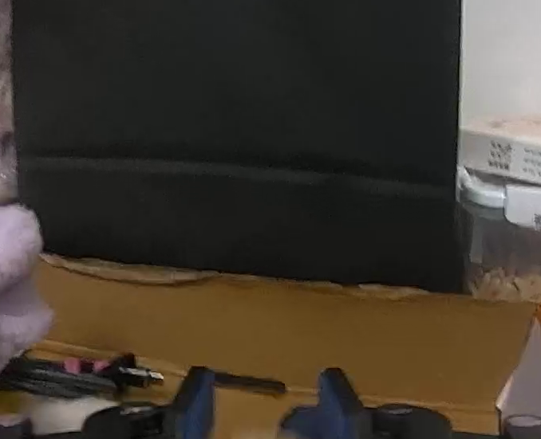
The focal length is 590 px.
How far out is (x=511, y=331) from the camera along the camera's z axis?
276mm

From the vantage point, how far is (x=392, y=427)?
9.5 centimetres

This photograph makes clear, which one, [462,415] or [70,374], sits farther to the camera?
[462,415]

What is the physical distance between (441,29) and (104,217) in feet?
0.674

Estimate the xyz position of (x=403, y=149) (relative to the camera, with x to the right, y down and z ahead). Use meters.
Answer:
(0.061, -0.033, 0.269)

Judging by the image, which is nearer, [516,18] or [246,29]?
[246,29]

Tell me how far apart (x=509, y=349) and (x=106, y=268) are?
0.222 m

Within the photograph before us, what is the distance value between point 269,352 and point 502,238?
137 millimetres

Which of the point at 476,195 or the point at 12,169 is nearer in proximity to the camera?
the point at 476,195

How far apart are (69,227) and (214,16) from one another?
149mm

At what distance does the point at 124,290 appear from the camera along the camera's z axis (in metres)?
0.326

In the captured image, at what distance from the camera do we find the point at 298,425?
8.85 inches

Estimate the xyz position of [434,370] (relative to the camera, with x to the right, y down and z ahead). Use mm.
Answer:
(85, 78, 294)

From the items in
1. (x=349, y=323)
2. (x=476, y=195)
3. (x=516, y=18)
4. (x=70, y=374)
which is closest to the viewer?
(x=70, y=374)

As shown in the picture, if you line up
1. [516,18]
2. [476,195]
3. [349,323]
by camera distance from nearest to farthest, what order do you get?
[476,195] < [349,323] < [516,18]

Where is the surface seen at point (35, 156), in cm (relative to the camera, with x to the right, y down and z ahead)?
(-13.8, -3.8, 33.1)

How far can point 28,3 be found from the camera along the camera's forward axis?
30.2 cm

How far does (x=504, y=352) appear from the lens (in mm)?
280

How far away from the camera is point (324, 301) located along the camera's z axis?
29.6cm

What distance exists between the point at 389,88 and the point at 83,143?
0.170 m

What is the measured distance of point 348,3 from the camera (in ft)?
0.837

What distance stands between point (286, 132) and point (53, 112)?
0.448 ft

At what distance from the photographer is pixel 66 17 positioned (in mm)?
300
